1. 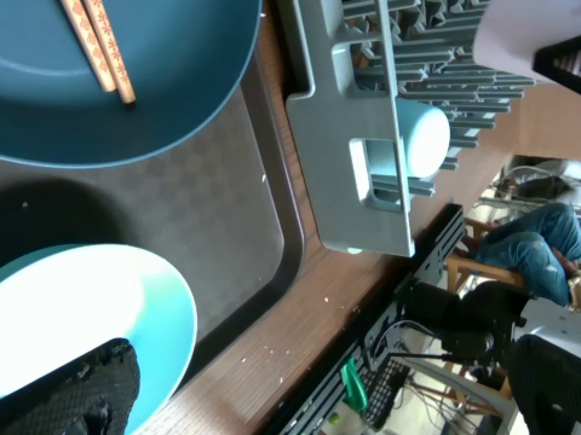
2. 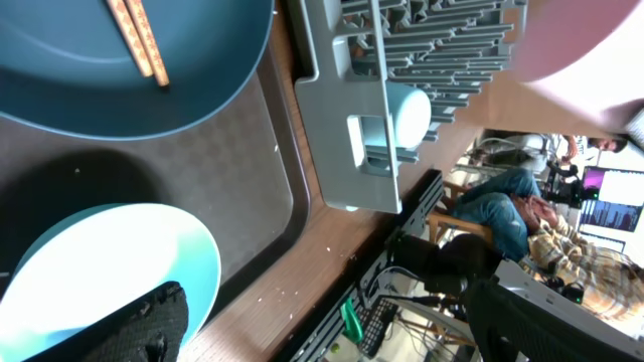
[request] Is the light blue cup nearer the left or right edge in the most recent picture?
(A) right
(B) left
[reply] (B)
